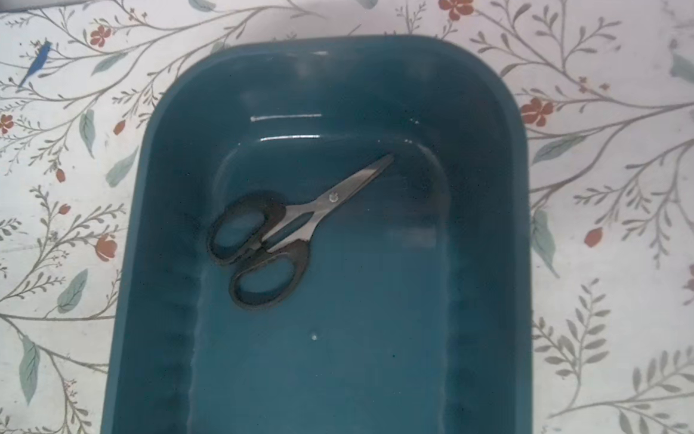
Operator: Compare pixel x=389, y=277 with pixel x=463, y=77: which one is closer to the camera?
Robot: Pixel x=463, y=77
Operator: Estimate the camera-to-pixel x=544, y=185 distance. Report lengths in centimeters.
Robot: About 24.4 centimetres
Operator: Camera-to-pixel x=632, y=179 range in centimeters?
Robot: About 24.4 centimetres
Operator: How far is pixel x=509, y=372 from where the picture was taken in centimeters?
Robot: About 16.3 centimetres
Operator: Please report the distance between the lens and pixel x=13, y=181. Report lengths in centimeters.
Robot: About 24.8 centimetres
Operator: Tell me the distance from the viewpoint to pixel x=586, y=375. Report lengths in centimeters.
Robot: About 21.8 centimetres
